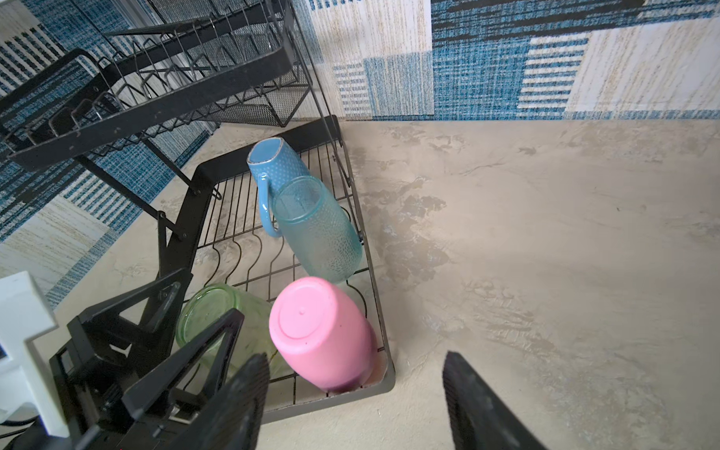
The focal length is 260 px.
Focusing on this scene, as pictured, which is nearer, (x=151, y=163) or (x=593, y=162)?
(x=593, y=162)

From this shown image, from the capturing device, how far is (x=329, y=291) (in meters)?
0.219

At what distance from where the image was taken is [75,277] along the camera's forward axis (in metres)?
0.570

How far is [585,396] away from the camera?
0.241 m

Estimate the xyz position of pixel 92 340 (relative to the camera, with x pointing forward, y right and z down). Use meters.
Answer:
(0.203, -0.208, 0.084)

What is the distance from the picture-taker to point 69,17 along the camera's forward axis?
50.4cm

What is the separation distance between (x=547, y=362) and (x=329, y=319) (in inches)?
8.55

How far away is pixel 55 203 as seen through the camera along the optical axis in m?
0.527

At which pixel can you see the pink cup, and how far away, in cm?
(322, 334), 20.2 cm

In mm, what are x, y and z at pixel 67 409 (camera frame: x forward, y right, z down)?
(171, -191, 112)

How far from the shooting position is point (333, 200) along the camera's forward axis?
0.283 meters

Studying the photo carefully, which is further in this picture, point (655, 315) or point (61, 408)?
point (655, 315)

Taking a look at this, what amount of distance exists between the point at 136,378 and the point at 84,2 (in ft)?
2.387

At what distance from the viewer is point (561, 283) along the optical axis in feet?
0.972

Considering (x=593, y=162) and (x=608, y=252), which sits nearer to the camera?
(x=608, y=252)

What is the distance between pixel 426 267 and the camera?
1.132 feet

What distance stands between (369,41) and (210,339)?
49.1 centimetres

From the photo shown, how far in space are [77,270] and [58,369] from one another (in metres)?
0.559
